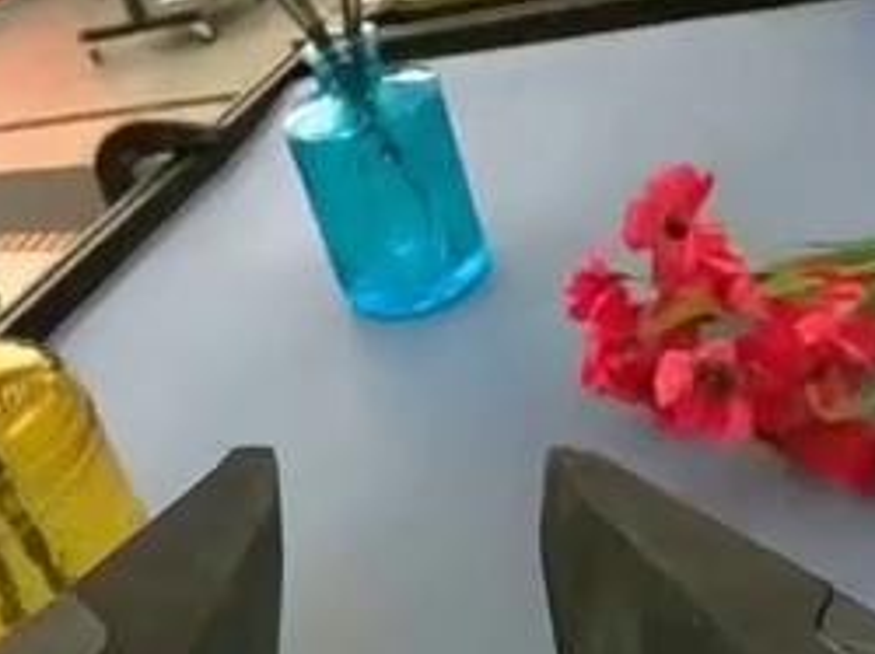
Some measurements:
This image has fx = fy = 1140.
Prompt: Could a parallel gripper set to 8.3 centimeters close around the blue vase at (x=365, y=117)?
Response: yes

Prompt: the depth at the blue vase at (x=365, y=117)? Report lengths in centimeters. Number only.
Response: 42.4

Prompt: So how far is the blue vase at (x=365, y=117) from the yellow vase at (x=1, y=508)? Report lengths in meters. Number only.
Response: 0.210

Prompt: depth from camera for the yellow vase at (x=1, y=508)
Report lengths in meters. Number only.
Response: 0.281

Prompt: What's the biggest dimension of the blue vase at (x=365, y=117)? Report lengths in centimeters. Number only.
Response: 10.9

